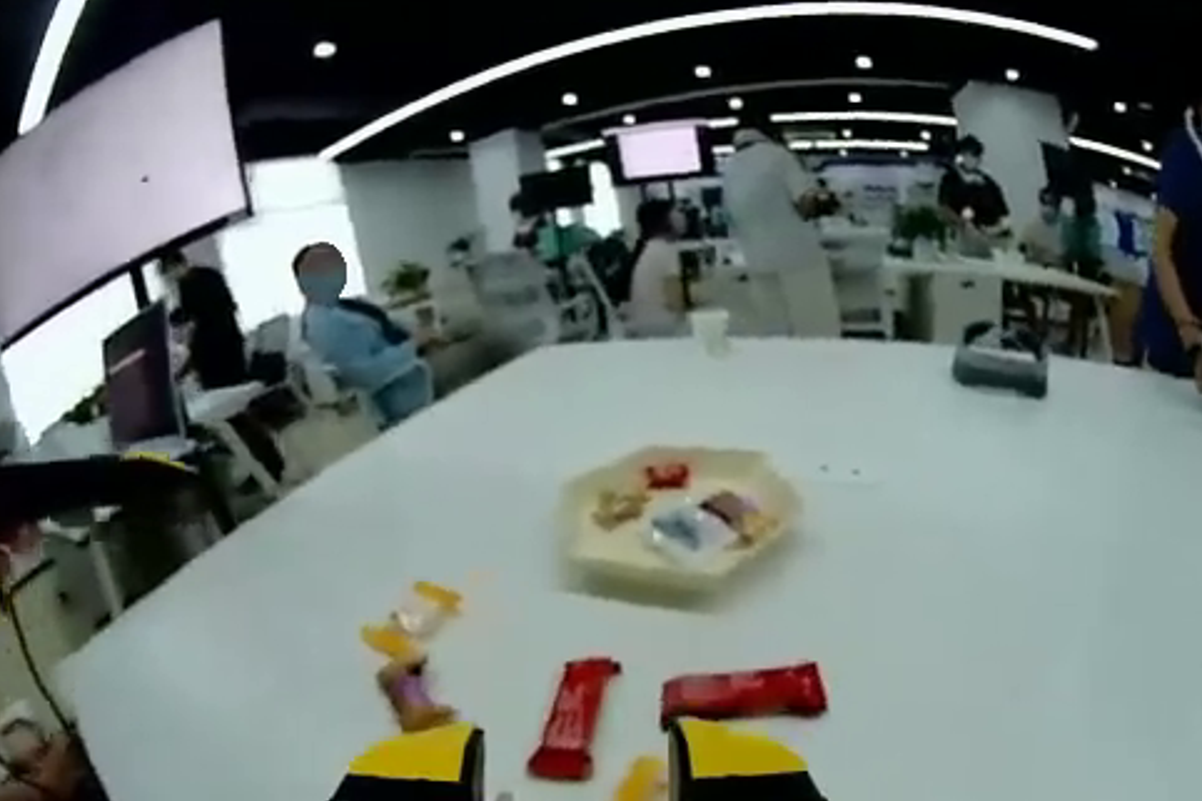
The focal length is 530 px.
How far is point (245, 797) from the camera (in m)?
0.245
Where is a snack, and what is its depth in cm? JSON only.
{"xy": [759, 692], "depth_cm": 26.7}
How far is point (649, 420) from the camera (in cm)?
69.8
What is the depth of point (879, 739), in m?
0.228
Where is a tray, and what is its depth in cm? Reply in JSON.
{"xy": [759, 480], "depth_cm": 47.3}
